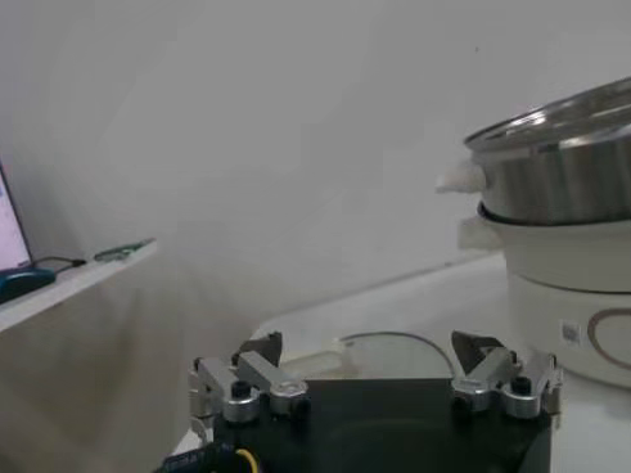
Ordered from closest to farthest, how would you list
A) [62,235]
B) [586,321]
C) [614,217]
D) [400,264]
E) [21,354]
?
1. [614,217]
2. [586,321]
3. [400,264]
4. [62,235]
5. [21,354]

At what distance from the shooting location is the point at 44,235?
884 millimetres

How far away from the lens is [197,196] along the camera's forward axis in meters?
0.797

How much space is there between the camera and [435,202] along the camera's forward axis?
714 mm

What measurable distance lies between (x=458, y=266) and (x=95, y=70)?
725 millimetres

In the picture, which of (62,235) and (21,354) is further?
(21,354)

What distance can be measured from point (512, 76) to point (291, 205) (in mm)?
417

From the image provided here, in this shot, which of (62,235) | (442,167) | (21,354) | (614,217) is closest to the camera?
(614,217)

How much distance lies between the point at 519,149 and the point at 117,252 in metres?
0.562

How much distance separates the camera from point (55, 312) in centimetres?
92.7

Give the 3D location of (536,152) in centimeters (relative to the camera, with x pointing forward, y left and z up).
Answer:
(29.9, -16.1, 6.1)

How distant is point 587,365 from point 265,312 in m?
0.597

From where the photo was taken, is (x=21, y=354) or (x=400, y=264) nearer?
(x=400, y=264)

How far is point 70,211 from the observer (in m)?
0.859

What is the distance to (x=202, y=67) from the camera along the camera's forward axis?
736 millimetres

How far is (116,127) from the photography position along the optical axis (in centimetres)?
79.6

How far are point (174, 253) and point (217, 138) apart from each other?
0.794 ft

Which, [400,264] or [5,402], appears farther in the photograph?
[5,402]

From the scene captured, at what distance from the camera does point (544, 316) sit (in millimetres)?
355

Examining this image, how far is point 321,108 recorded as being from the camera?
71.2cm

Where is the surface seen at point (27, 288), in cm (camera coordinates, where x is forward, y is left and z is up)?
(56.2, 36.8, -6.7)

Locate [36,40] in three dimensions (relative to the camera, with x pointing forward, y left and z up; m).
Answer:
(0.784, 0.493, 0.347)

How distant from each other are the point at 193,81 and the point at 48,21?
28.0 centimetres
